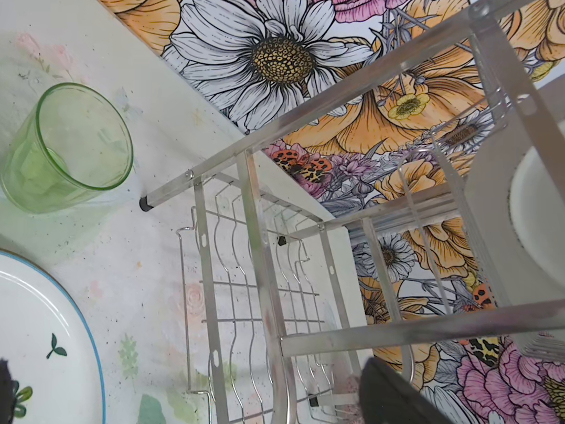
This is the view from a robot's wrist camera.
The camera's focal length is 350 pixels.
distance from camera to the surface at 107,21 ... 42cm
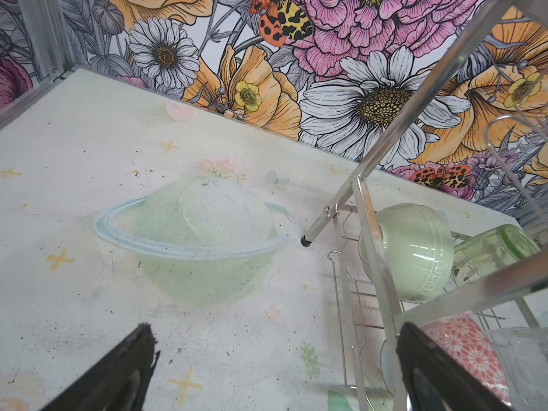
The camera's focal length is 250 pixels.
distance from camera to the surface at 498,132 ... 54cm
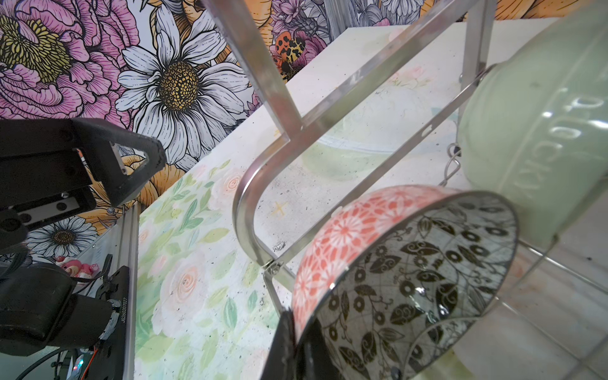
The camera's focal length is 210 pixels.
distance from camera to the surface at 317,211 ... 28cm
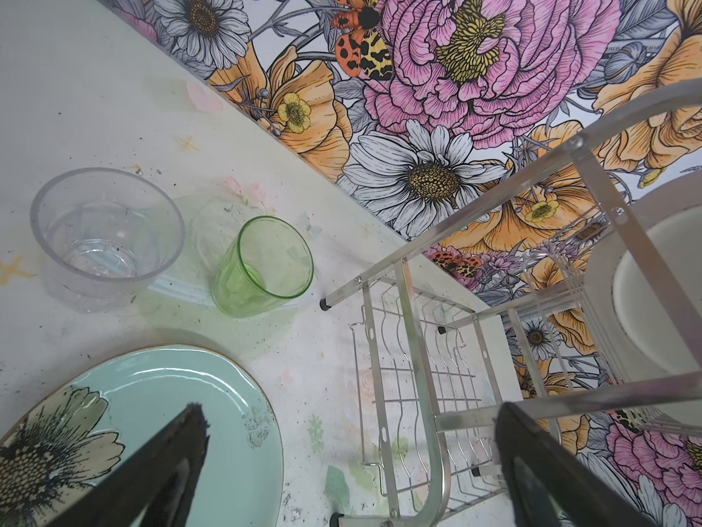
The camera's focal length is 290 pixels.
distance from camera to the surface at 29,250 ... 23cm
